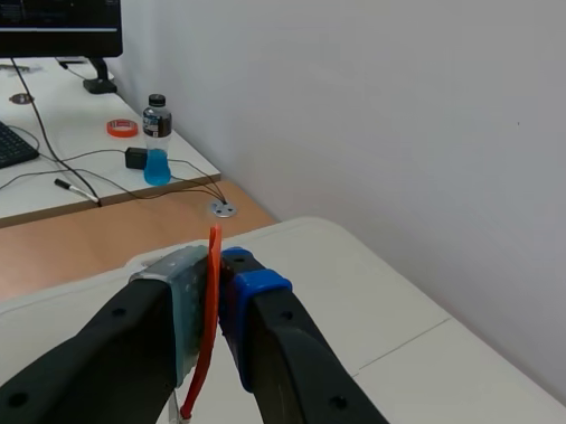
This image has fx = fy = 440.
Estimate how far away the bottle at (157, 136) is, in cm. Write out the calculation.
Actual size ≈ 22.5 cm
Endpoints: (157, 94), (157, 185)
Size in the image = 185 - 94 = 91 px
Distance from the camera = focal length * actual size / size in the image = 440 * 22.5 / 91 = 108.8 cm
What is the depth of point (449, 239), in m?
0.701
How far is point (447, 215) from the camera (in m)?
0.688
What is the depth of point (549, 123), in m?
0.535
